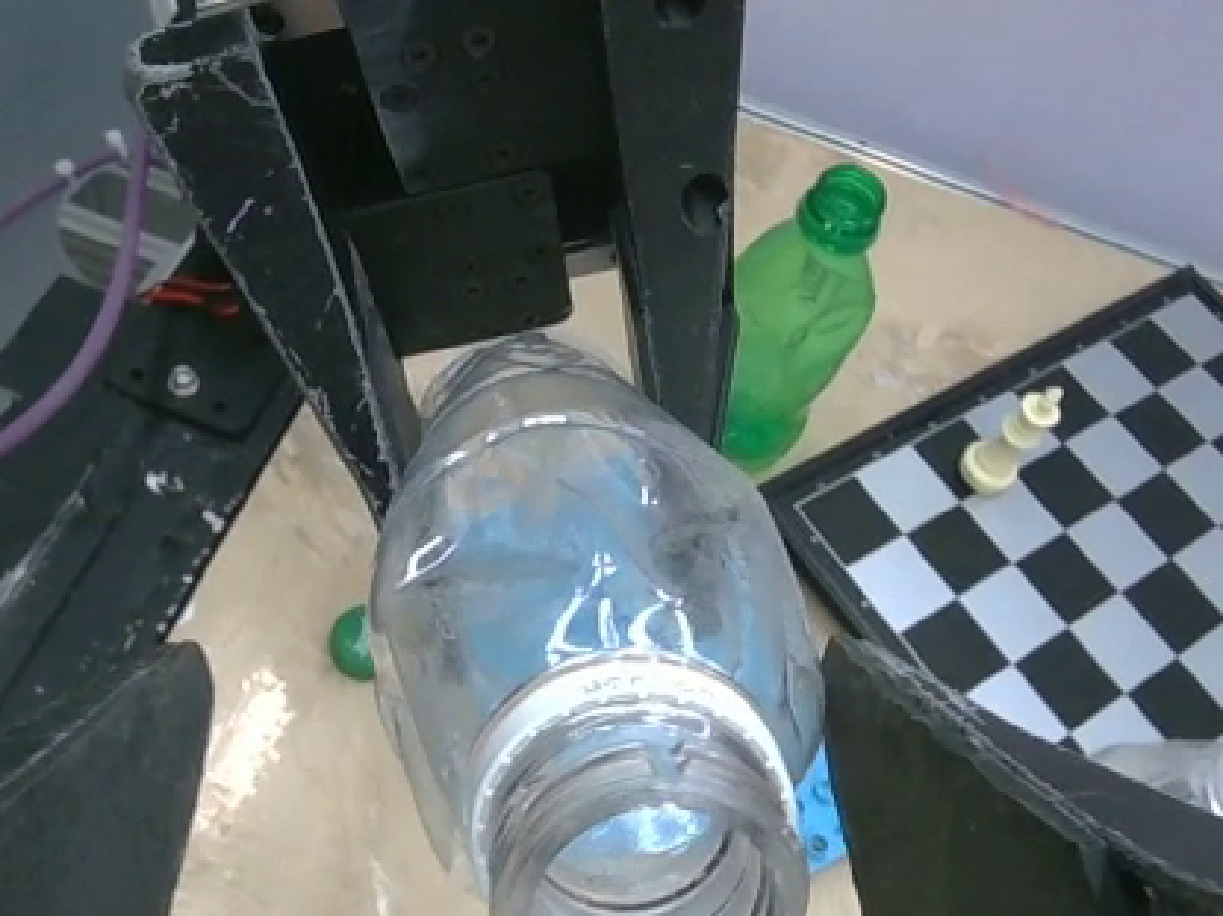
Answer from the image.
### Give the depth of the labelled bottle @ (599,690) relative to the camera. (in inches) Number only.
4.3

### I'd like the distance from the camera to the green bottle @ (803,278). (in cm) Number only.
44.2

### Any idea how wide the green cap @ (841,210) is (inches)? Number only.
1.1

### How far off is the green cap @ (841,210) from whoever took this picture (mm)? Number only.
421

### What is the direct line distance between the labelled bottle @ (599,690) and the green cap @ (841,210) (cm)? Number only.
35.7

